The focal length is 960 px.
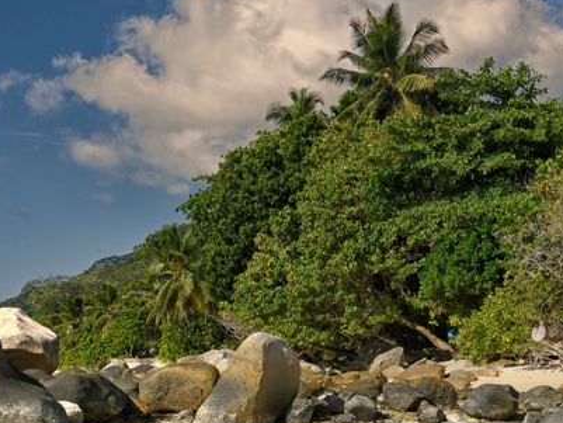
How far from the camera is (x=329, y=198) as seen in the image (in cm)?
3279

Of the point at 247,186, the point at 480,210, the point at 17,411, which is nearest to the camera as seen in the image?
the point at 17,411

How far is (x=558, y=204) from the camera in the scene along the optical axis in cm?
2340

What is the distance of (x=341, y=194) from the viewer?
32.5 m

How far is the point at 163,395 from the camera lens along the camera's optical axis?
2329 cm

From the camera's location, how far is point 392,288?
32.0 meters

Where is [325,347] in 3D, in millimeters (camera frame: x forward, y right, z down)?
(36657, 1649, 5234)

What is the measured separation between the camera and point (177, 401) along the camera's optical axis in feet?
76.2

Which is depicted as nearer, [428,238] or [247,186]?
[428,238]

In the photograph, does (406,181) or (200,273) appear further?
(200,273)

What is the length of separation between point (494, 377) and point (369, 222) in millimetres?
8532

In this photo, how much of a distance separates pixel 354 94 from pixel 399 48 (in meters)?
2.94

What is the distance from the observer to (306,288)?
3150cm

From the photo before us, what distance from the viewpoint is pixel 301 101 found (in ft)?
169

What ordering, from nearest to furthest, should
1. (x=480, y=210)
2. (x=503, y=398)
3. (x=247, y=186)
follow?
1. (x=503, y=398)
2. (x=480, y=210)
3. (x=247, y=186)

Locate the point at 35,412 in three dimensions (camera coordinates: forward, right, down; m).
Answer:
(14.97, -3.94, 3.22)

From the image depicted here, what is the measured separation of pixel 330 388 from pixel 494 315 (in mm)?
5000

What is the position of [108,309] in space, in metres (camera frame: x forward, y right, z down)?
(55.74, -10.21, 5.81)

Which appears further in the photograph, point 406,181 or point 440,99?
point 440,99

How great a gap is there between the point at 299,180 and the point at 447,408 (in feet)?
63.5

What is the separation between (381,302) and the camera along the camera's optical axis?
104 ft

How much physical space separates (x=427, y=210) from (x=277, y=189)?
37.1 ft

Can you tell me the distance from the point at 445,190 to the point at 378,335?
18.6ft
